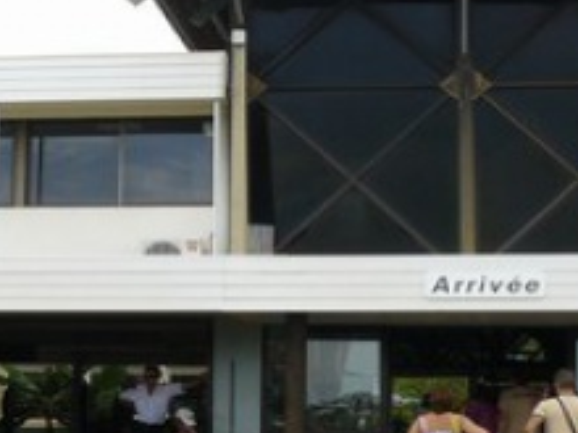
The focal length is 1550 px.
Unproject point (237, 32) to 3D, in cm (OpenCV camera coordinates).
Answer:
(-56, -200, 1693)

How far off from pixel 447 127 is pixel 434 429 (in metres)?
5.62

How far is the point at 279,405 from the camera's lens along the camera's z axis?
16679 millimetres

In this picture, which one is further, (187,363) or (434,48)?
(187,363)

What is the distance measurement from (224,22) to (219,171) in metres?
3.41

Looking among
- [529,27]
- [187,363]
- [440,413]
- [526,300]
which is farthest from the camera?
[187,363]

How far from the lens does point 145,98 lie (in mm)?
17168

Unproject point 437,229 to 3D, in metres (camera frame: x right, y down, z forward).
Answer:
(1.61, 0.15, 17.30)

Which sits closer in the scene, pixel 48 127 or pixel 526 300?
pixel 526 300

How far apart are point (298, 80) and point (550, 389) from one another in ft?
14.4

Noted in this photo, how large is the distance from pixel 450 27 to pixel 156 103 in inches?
134

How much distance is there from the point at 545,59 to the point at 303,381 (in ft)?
16.0

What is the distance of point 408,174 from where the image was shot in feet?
57.2

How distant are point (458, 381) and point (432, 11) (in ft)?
13.7

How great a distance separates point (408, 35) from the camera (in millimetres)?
17741

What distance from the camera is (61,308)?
51.3 ft

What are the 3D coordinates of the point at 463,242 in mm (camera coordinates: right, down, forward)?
(1866, 286, 17016)

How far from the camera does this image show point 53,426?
25645 millimetres

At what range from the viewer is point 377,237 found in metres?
17.3

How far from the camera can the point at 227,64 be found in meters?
17.2

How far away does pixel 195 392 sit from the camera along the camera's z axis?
1966cm

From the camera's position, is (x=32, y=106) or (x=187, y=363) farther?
(x=187, y=363)

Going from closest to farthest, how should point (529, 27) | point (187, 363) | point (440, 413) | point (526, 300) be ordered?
point (440, 413) → point (526, 300) → point (529, 27) → point (187, 363)
